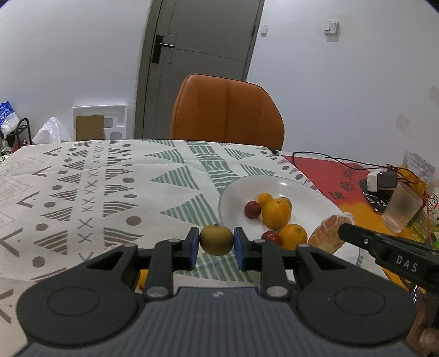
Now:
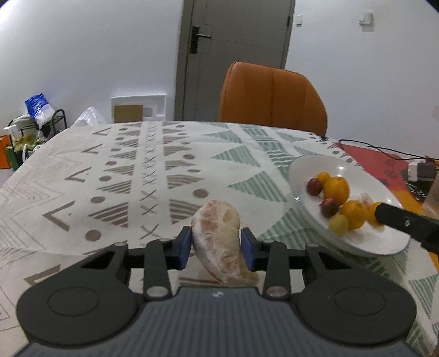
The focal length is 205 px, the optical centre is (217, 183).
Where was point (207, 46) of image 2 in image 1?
[170, 56]
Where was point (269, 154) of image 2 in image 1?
[211, 174]
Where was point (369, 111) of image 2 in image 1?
[329, 121]
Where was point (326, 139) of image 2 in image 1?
[277, 153]
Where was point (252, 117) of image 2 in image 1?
[205, 131]
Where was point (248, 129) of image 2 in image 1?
[195, 146]
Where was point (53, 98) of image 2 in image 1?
[18, 107]
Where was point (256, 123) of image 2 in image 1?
[207, 138]
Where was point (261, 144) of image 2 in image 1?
[204, 163]
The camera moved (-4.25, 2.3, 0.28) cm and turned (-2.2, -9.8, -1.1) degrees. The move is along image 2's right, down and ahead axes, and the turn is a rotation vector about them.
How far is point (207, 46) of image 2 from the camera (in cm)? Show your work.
Same point in image 1: (170, 56)
Lens distortion: too large to triangulate
Estimated depth ≈ 130.5 cm
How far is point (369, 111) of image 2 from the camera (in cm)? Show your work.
Same point in image 1: (329, 121)
Lens distortion: too large to triangulate
Estimated depth ≈ 76.6 cm
